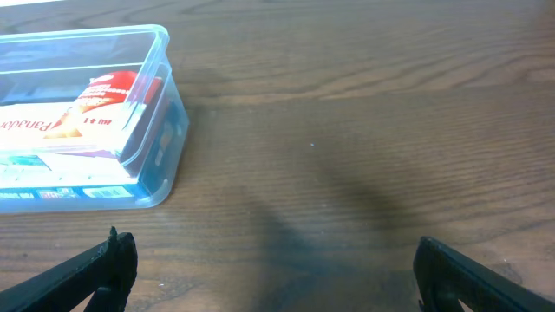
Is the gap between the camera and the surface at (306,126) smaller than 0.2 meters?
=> no
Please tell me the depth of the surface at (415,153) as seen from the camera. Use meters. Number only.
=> 0.251
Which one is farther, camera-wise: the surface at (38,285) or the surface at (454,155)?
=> surface at (454,155)
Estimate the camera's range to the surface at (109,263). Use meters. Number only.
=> 0.082
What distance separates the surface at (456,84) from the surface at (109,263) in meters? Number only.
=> 0.347
